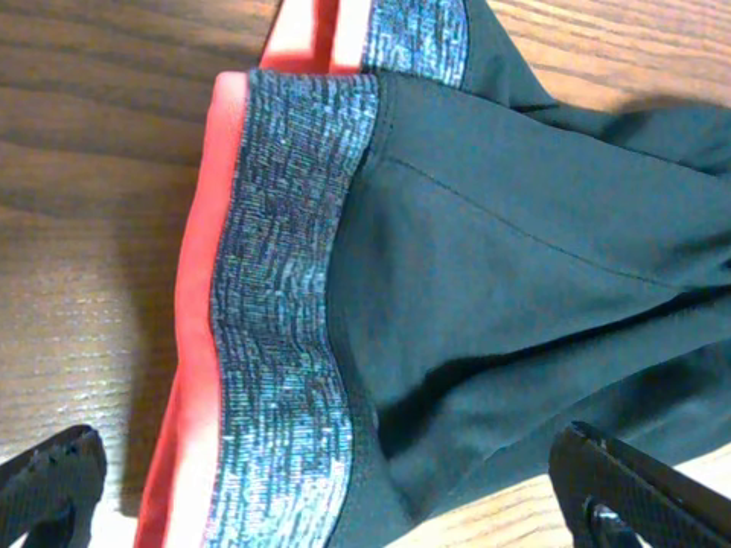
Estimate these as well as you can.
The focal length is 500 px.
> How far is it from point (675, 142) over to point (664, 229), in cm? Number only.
4.9
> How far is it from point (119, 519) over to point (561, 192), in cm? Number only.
21.9
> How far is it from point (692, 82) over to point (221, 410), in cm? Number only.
32.3
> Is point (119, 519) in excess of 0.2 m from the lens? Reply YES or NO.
NO
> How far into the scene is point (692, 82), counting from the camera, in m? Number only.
0.302
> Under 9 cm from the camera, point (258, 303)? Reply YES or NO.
NO
